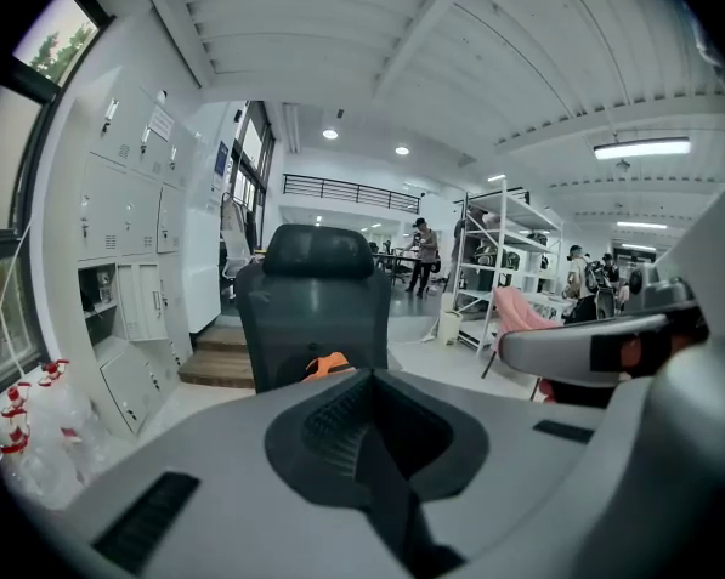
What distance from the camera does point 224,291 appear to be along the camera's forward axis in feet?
6.982

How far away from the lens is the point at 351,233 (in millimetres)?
607

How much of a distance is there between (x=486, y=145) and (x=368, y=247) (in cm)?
287.0

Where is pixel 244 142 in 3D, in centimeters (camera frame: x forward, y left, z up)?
(280.3, 246.2, 298.8)

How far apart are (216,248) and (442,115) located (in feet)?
9.755

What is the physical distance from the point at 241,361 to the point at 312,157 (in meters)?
5.750

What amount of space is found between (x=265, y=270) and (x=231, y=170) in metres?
3.734

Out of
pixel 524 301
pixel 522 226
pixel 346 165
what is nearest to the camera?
pixel 524 301

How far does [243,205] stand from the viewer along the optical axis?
2617 millimetres

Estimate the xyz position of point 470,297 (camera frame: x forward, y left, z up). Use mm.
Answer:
(2361, -1519, -129)

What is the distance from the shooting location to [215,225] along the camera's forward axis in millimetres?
1466

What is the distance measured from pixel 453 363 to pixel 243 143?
5.132m

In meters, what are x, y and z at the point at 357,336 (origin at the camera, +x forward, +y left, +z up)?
(0.613, 0.017, -0.160)

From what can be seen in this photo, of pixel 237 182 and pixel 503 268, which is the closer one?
pixel 503 268

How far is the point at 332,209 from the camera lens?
5.064m

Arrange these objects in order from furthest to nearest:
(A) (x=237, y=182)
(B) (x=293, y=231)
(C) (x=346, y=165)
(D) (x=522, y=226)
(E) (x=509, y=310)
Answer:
(C) (x=346, y=165) > (A) (x=237, y=182) > (D) (x=522, y=226) > (E) (x=509, y=310) > (B) (x=293, y=231)

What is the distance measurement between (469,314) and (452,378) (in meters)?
1.272

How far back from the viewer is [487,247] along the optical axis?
1857mm

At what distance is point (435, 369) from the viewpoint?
163.6 cm

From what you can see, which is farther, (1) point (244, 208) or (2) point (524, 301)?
(1) point (244, 208)

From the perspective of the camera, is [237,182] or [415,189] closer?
[237,182]

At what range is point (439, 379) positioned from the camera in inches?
58.71

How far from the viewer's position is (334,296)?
0.603 meters
